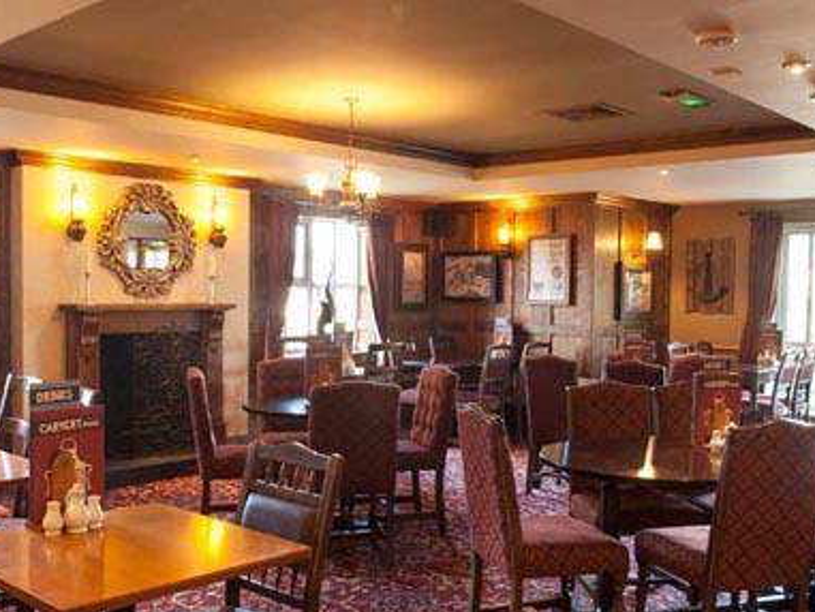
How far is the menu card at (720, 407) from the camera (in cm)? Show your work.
Endpoints: (707, 371), (707, 444)
True size ~ 31.9 cm
Size in the image = 444 - 371 = 73 px
Focal length ~ 1010 px
Depth = focal length * true size / size in the image = 1010 * 31.9 / 73 = 441.4 cm
